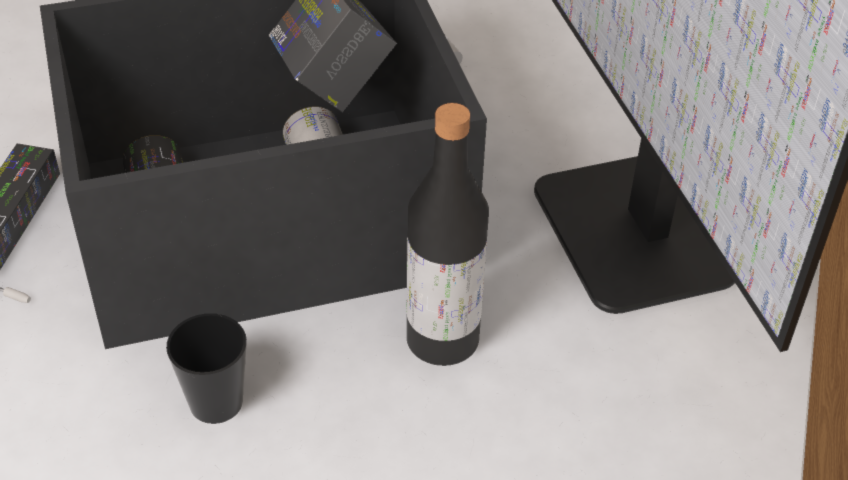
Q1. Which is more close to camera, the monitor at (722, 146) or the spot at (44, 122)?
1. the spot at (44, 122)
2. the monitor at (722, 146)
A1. 2

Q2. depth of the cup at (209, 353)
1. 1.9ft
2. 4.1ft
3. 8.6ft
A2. 2

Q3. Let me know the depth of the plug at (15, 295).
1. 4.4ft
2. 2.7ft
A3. 1

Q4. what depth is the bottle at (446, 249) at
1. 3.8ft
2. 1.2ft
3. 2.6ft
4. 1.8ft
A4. 1

